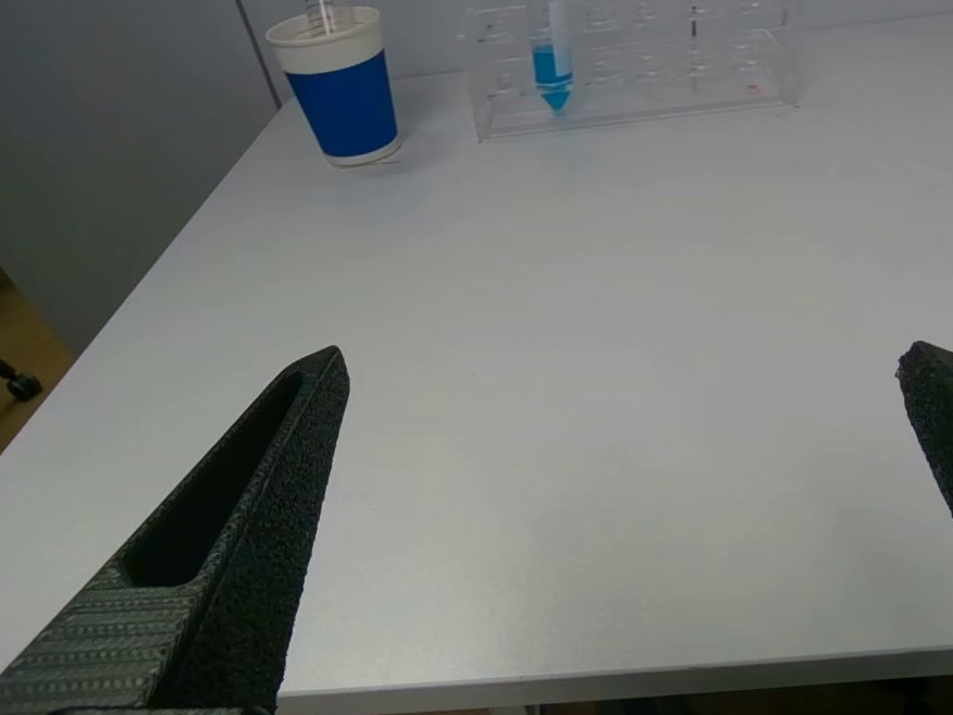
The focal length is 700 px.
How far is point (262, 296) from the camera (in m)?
0.398
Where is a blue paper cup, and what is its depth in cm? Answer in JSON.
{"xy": [330, 58], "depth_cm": 45.6}
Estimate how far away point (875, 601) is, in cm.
22.0
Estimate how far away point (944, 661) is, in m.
0.210
